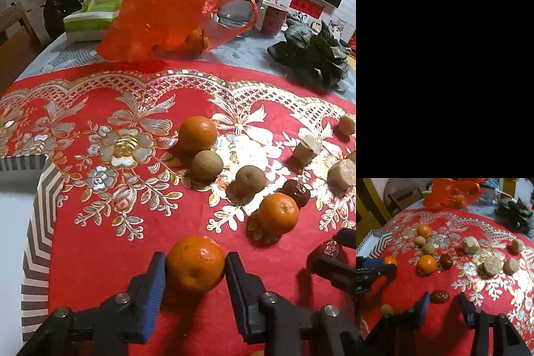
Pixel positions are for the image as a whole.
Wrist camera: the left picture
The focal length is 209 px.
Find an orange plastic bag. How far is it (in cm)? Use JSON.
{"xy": [164, 26], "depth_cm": 19.0}
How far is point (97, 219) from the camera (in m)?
0.151
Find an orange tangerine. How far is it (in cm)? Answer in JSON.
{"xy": [196, 263], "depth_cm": 10.5}
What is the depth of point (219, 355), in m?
0.121
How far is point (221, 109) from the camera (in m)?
0.213
